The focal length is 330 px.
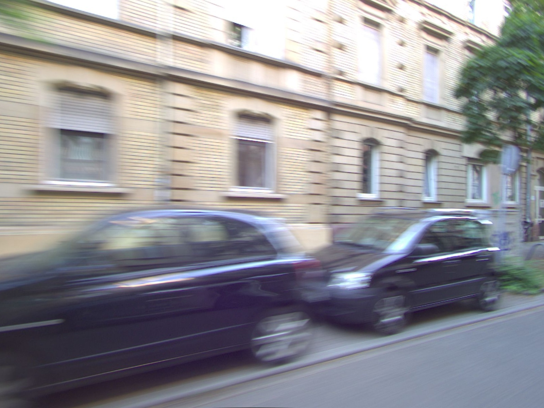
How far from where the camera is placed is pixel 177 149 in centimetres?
750

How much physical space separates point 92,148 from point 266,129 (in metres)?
4.27

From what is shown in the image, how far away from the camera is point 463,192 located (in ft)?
45.9

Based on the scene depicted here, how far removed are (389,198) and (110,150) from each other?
852 centimetres

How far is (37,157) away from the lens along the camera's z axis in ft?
20.4

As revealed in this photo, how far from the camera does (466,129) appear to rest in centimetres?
851

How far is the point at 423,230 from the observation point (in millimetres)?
4744

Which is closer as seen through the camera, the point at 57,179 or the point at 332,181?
the point at 57,179

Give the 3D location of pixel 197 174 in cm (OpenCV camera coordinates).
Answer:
(-176, -66, 777)

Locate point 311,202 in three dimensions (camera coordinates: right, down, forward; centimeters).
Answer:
(111, -5, 950)

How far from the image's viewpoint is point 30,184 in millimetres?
6192

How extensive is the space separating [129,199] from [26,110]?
245cm

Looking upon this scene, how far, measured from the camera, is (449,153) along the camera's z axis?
43.7 ft

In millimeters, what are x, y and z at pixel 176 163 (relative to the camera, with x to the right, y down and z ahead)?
(-2143, -881, 7449)

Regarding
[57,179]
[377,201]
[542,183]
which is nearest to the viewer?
[57,179]

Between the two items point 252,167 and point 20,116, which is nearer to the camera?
point 20,116

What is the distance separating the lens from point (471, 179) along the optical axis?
15059 millimetres

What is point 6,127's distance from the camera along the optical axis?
235 inches

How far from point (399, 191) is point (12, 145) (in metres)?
10.7

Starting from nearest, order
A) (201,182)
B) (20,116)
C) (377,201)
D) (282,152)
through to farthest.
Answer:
(20,116), (201,182), (282,152), (377,201)

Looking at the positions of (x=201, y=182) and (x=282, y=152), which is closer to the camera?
(x=201, y=182)

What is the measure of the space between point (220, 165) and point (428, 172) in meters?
8.89

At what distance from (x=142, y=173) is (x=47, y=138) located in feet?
6.25
